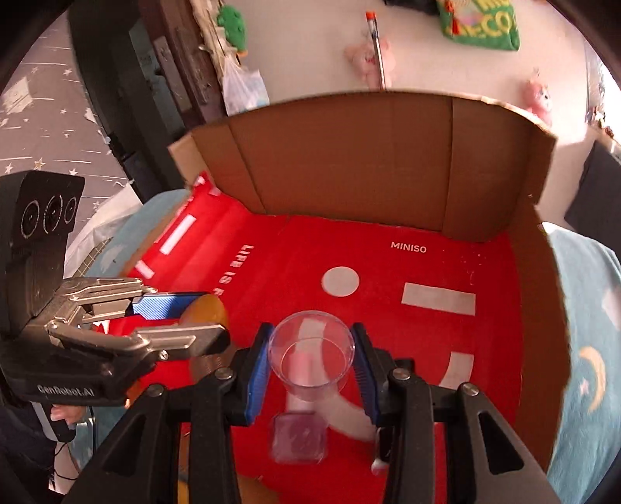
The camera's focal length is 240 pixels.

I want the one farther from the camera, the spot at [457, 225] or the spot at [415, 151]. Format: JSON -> {"estimate": "spot at [457, 225]"}
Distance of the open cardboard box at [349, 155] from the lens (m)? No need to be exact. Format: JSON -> {"estimate_m": 0.19}
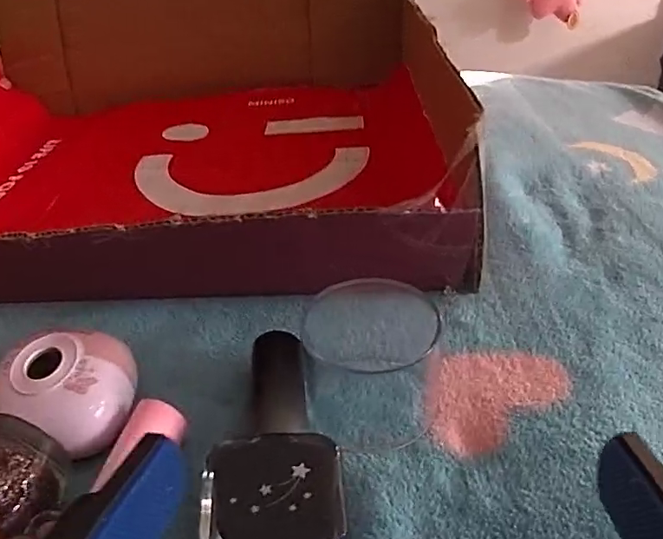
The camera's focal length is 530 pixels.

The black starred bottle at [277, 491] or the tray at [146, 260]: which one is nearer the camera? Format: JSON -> {"estimate": "black starred bottle"}
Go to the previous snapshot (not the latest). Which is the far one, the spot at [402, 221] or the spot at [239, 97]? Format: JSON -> {"estimate": "spot at [239, 97]"}
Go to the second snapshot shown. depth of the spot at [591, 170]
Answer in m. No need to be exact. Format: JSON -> {"estimate_m": 0.28}
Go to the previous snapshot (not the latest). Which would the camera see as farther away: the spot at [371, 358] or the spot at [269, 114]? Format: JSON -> {"estimate": "spot at [269, 114]"}
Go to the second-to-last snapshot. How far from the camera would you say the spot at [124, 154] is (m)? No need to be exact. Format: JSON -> {"estimate_m": 1.53}
